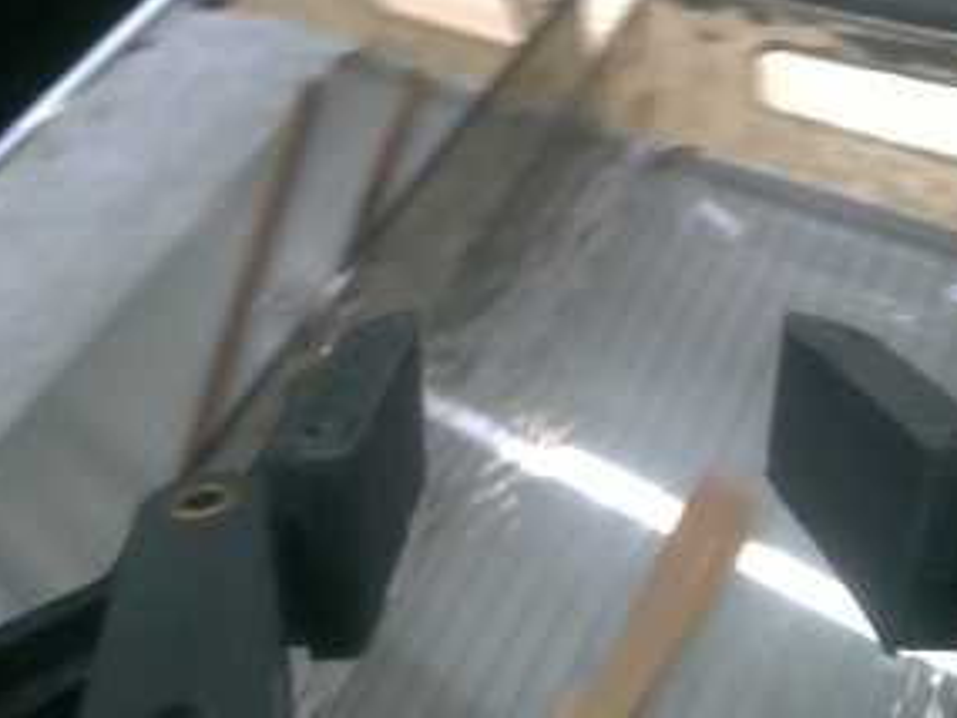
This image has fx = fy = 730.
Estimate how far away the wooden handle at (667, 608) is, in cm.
19.2
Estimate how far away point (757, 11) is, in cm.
21.8
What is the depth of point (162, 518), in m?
0.065
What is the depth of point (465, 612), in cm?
21.9
